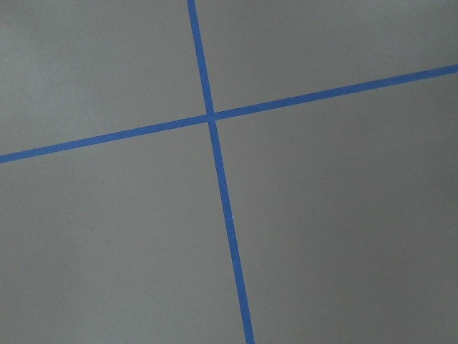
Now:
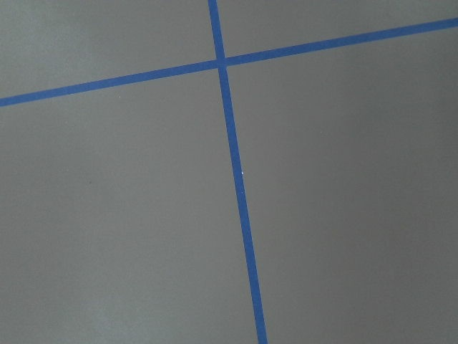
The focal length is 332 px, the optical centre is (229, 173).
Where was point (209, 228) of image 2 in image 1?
[203, 271]
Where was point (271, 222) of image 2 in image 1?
[261, 263]
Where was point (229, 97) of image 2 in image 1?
[219, 147]
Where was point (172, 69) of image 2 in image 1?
[166, 124]
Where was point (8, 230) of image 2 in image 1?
[16, 276]
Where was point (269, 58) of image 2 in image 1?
[254, 112]
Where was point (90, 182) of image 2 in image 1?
[92, 229]
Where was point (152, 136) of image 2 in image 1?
[149, 185]
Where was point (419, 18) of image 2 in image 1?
[389, 72]
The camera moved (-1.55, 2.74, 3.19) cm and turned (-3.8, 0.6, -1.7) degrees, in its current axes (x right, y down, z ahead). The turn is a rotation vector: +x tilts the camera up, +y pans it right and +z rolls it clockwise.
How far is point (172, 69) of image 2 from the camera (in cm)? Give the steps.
In image 1: (166, 124)
Lens distortion: small
Without the rotation = (166, 124) rotated by (3.8, -0.6, 1.7) degrees = (163, 99)
Parallax in y = 99 - 69 = 30 px
Pixels from centre = 99 - 173 = -74 px
Depth = (focal length * move down - pixels from centre * move ahead) / parallax = (332 * 2.74 - (-74) * 3.19) / 30 = (909.68 - (-236.06)) / 30 = 1145.74 / 30 = 38.2 cm
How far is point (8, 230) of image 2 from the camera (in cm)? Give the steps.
In image 1: (16, 276)
Lens distortion: small
Without the rotation = (16, 276) rotated by (3.8, -0.6, 1.7) degrees = (12, 247)
Parallax in y = 247 - 230 = 17 px
Pixels from centre = 247 - 173 = 74 px
Depth = (focal length * move down - pixels from centre * move ahead) / parallax = (332 * 2.74 - 74 * 3.19) / 17 = (909.68 - 236.06) / 17 = 673.62 / 17 = 39.6 cm
